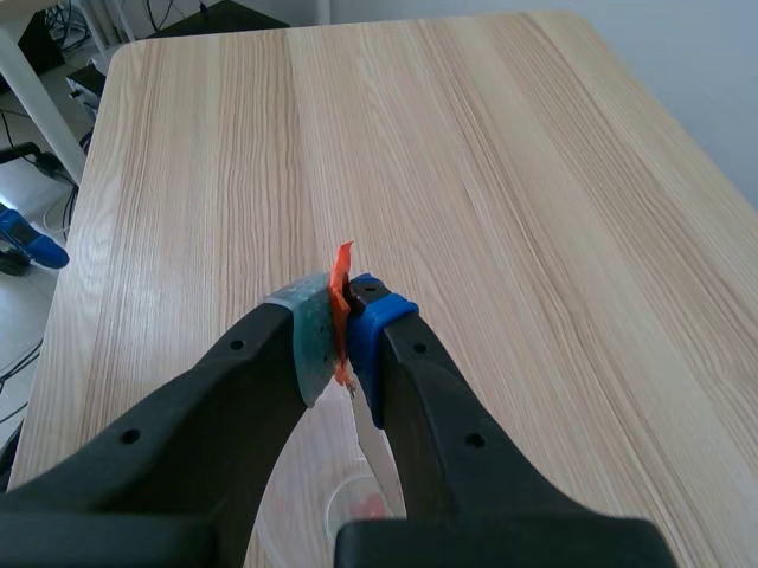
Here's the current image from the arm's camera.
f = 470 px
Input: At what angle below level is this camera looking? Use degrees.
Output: roughly 56 degrees
